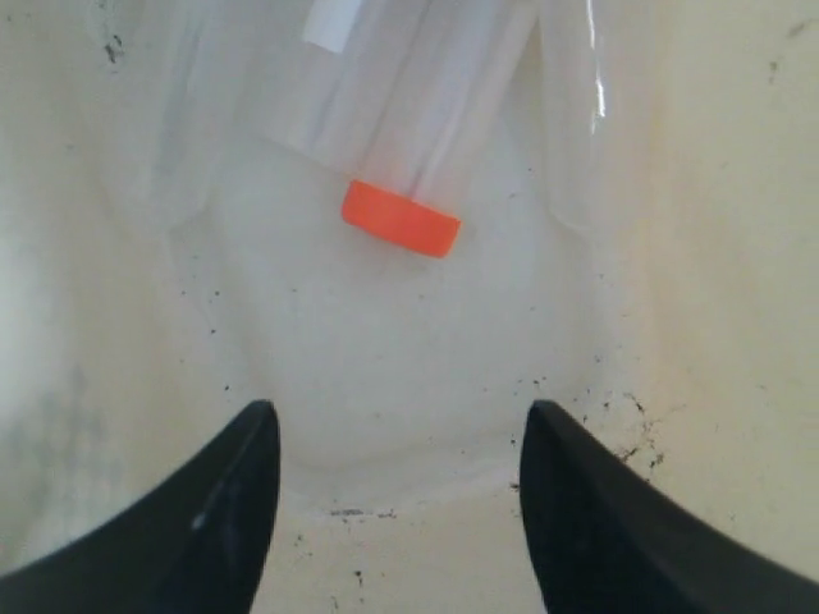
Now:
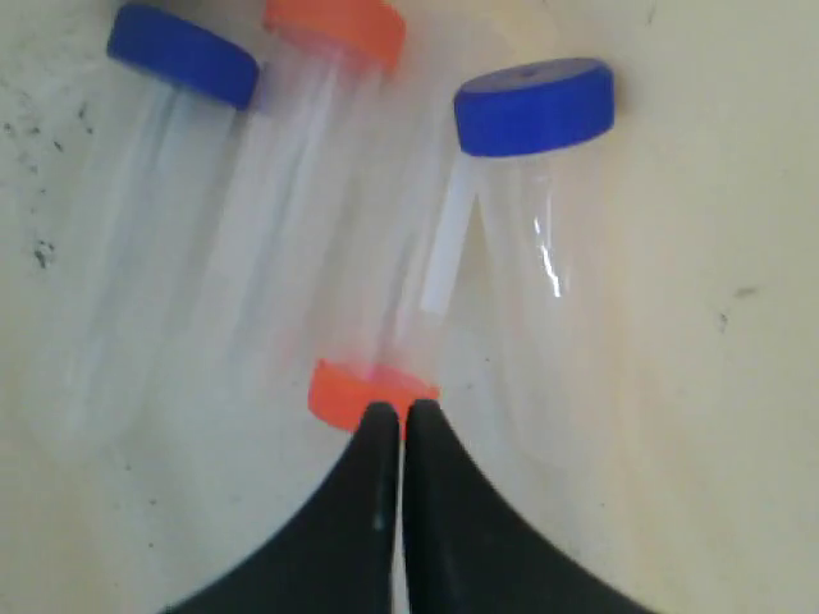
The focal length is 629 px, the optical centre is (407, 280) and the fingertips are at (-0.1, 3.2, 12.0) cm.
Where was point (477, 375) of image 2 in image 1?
[520, 185]
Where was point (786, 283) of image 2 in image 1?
out of view
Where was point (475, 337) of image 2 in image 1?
[520, 147]
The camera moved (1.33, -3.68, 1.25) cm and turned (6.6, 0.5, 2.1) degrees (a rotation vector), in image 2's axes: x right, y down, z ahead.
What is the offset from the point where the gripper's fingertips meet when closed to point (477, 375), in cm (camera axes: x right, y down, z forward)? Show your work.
In image 1: (520, 185)
Lens distortion: small
With the camera's turn undone = (520, 185) rotated by (-6.6, -0.5, -2.1) degrees = (511, 254)
Disparity in y = 254 - 375 = -121 px
Pixels from centre = 254 - 280 = -26 px
Depth = (focal length * move down - pixels from centre * move ahead) / disparity = (629 * (-3.68) - (-26) * 1.25) / (-121) = (-2314.72 - (-32.5)) / (-121) = -2282.22 / (-121) = 18.9 cm
Right of the camera = (x - centre x) * depth / focal length = (477 - 407) * 18.9 / 629 = 2.1 cm
Down from the camera = (y - centre y) * depth / focal length = (375 - 280) * 18.9 / 629 = 2.9 cm
From the fingertips = (right, down, depth) - fingertips = (2.1, 2.9, 18.9) - (-0.1, 3.2, 12.0) = (2.2, -0.3, 6.9) cm
Would closing now pinch that exact spot? no
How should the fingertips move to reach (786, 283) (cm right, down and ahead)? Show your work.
In image 1: out of view, so can't triangulate
Depth by eye: about 19.6 cm
Right of the camera = (x - centre x) * depth / focal length = (786 - 407) * 19.6 / 629 = 11.8 cm
Down from the camera = (y - centre y) * depth / focal length = (283 - 280) * 19.6 / 629 = 0.1 cm
From the fingertips = (right, down, depth) - fingertips = (11.8, 0.1, 19.6) - (-0.1, 3.2, 12.0) = (11.9, -3.1, 7.6) cm
Would closing now pinch that exact spot? no
